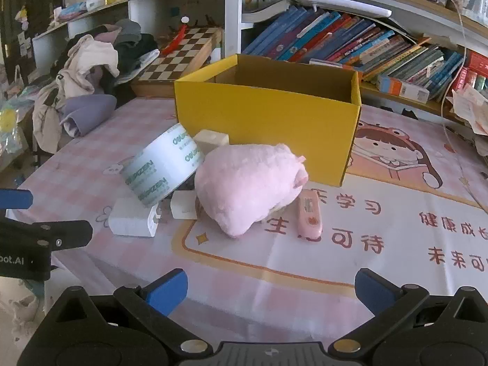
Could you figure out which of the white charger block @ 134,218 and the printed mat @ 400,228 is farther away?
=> printed mat
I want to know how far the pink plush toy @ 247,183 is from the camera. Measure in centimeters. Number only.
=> 22.3
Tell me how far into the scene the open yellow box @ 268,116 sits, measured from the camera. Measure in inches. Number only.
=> 11.9
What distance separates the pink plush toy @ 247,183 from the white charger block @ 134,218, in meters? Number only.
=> 0.128
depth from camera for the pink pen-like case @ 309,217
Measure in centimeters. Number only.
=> 27.3
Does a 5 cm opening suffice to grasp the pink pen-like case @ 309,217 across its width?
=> Yes
